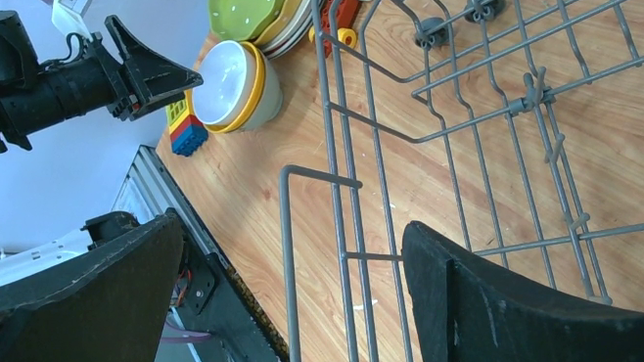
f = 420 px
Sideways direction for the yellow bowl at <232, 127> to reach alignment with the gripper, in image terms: right.
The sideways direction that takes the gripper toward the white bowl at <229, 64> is left.
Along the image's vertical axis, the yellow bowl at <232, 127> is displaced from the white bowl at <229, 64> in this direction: down.
